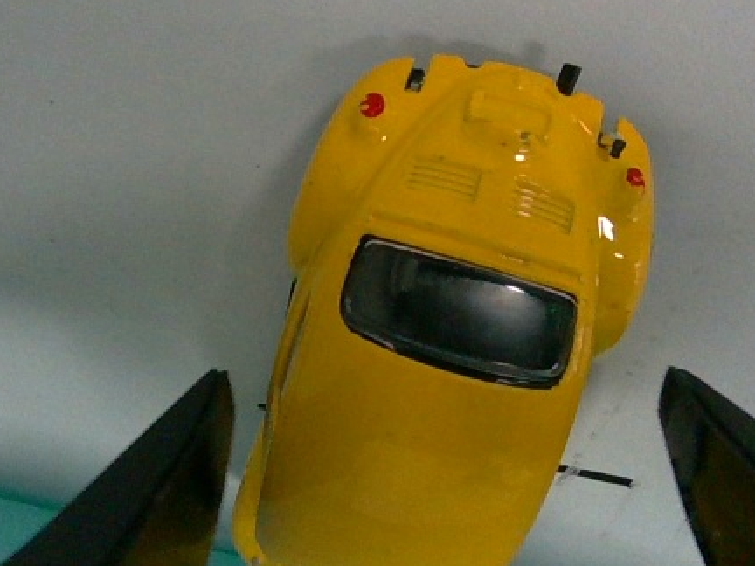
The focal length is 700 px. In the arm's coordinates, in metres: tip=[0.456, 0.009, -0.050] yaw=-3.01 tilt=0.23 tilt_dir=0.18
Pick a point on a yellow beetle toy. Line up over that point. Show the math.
Yellow beetle toy: pixel (451, 358)
Where the gripper would land: (432, 374)
Error right in the image ~ 0.003 m
Error up in the image ~ 0.017 m
Image right, in the arm's axes = (cos(yaw), sin(yaw)) = (cos(-3.01), sin(-3.01)) = (-0.991, -0.131)
Image up, in the arm's axes = (-sin(yaw), cos(yaw)) = (0.131, -0.991)
Move = error right * image right + error up * image up = 0.003 * (-0.991, -0.131) + 0.017 * (0.131, -0.991) = (-0.001, -0.017) m
New position = tip + move = (0.456, 0.009) + (-0.001, -0.017) = (0.455, -0.008) m
Distance to move = sqrt((-0.001)**2 + (-0.017)**2) = 0.017 m
Lined up already (within 0.02 m)? 0.017 < 0.02, so yes
